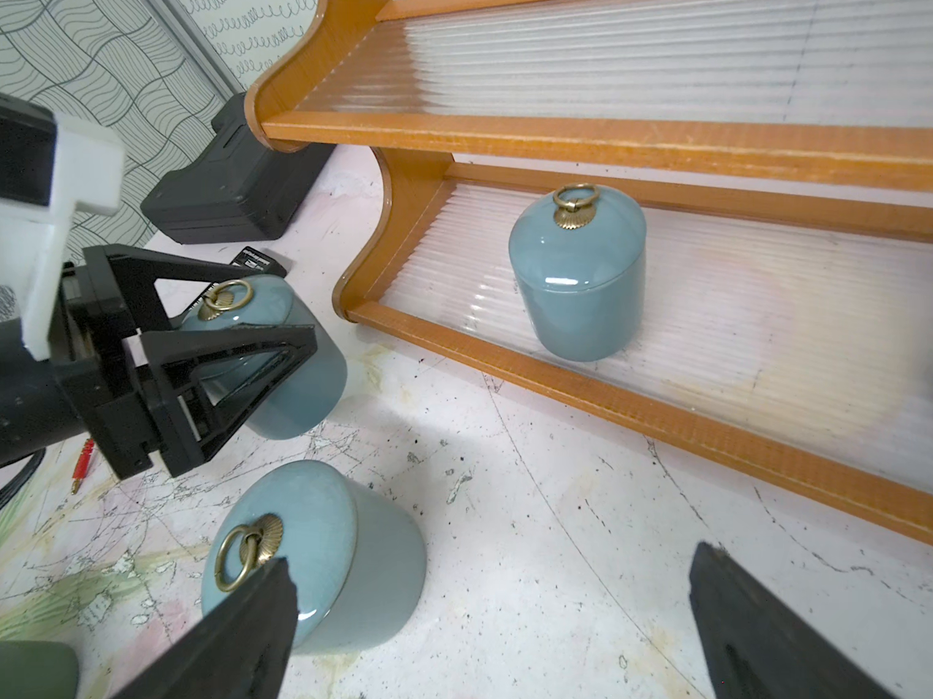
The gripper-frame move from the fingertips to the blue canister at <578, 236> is 4.4 centimeters right, 3.9 centimeters up and 15.0 centimeters forward.
